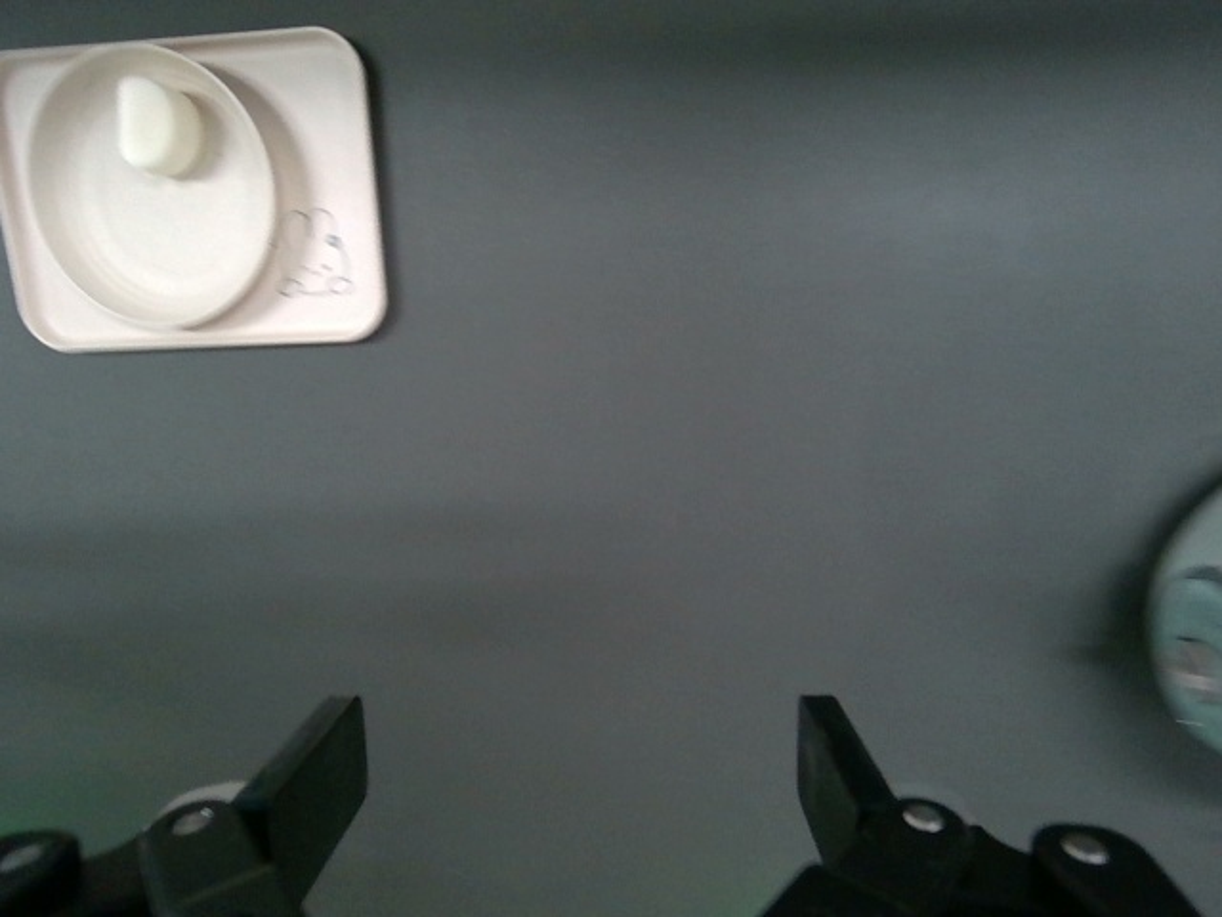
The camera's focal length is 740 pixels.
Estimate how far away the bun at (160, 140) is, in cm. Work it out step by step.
Physical size: about 6.0 cm
Opposite edges: (160, 85), (160, 174)
Size in pixels = 174 - 85 = 89 px
Depth = focal length * physical size / size in pixels = 740 * 6.0 / 89 = 49.9 cm
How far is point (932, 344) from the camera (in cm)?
52.2
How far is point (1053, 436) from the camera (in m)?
0.526
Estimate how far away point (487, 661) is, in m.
0.610
